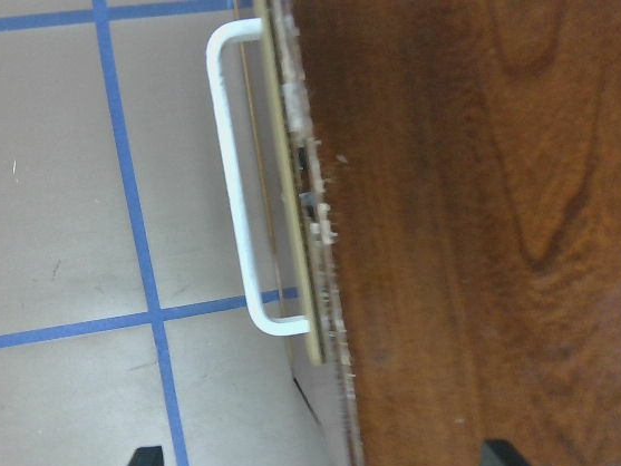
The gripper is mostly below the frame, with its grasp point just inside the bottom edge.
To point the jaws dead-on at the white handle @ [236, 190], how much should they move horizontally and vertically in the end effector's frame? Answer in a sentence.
The offset is 3.7 cm to the left and 8.7 cm up.

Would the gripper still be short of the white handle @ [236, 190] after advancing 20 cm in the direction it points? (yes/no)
No

